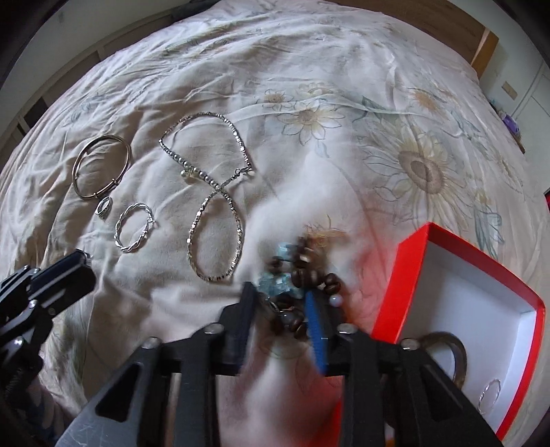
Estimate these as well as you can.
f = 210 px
1. Would you say the spot at (173,281) sits under 160 millimeters away from the camera?
yes
2. does the spot at (419,303) sit closer to the lens than the spot at (129,109) does
yes
3. Is it the spot at (248,256) or the spot at (379,119) that's farther from the camera?
the spot at (379,119)
4. What's the distance from my viewpoint to the spot at (218,222)?
approximately 134 millimeters
5. In the actual world, the spot at (419,303) is how far from the spot at (129,109)?
approximately 311 millimeters
